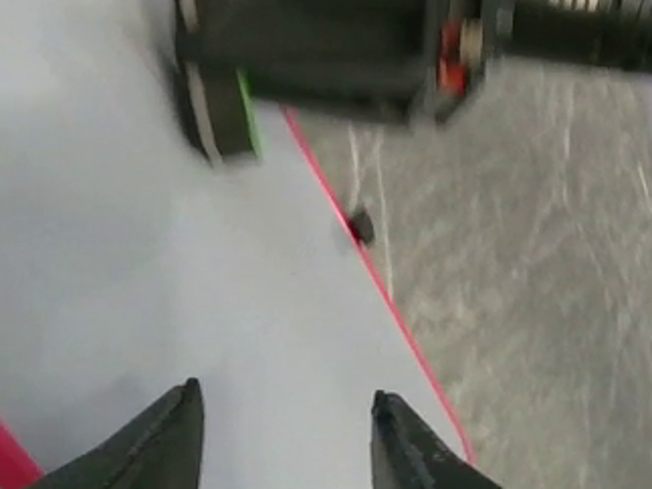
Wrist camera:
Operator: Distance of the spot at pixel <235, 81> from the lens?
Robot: 260 mm
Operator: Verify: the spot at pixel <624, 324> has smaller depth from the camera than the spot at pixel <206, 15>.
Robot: no
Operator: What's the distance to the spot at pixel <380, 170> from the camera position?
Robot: 489 mm
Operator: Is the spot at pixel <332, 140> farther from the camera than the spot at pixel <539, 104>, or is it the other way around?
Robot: the spot at pixel <539, 104>
